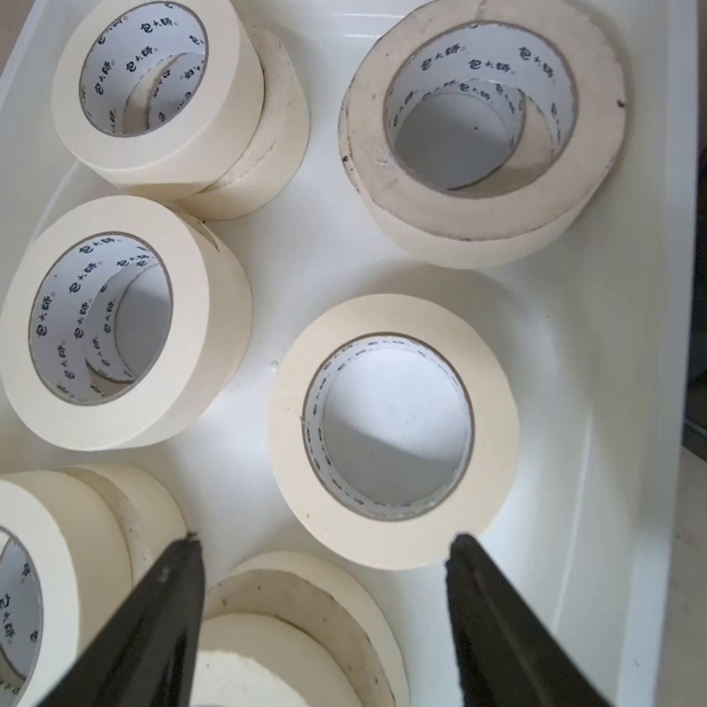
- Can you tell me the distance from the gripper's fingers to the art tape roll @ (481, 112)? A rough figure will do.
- 259 mm
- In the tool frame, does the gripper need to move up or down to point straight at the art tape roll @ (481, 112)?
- up
